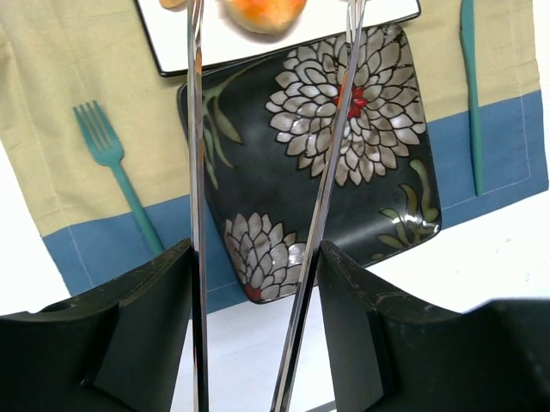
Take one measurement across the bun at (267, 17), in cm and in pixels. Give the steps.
Actual size ≈ 4.7 cm
Edge pixels: (231, 17), (297, 17)
Size in the image = 297 - 231 = 66 px
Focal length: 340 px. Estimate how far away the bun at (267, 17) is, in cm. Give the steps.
Depth = focal length * actual size / size in the image = 340 * 4.7 / 66 = 24.2 cm
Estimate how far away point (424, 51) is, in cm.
29.2
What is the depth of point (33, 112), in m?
0.250
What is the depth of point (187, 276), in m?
0.132
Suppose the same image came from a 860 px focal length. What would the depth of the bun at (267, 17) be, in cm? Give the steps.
Depth = focal length * actual size / size in the image = 860 * 4.7 / 66 = 61.2 cm
